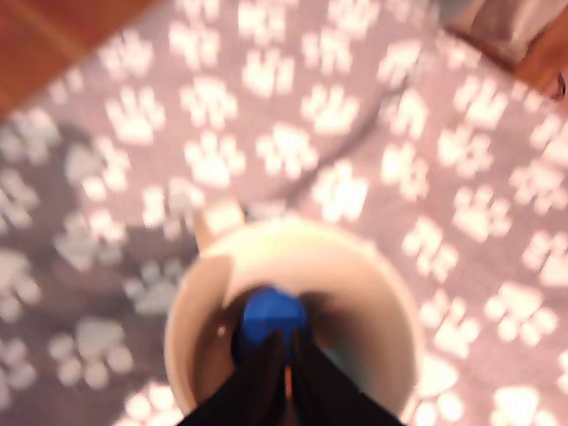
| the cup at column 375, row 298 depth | 17.9 cm |
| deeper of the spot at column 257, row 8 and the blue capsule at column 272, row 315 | the spot at column 257, row 8 |
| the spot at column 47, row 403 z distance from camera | 20.9 cm |
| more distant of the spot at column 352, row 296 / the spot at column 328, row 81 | the spot at column 328, row 81 |
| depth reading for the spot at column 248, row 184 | 27.5 cm |
